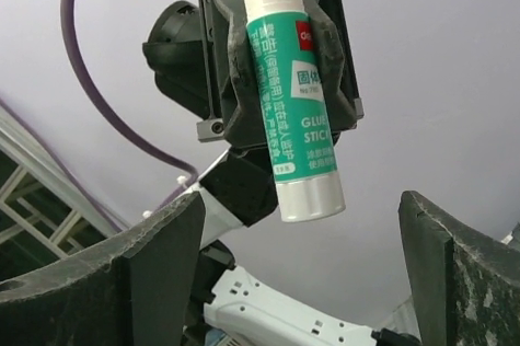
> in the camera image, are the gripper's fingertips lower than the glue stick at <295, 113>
Yes
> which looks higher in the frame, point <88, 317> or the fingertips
The fingertips
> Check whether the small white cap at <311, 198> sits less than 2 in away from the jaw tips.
Yes
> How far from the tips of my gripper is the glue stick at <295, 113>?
43 mm
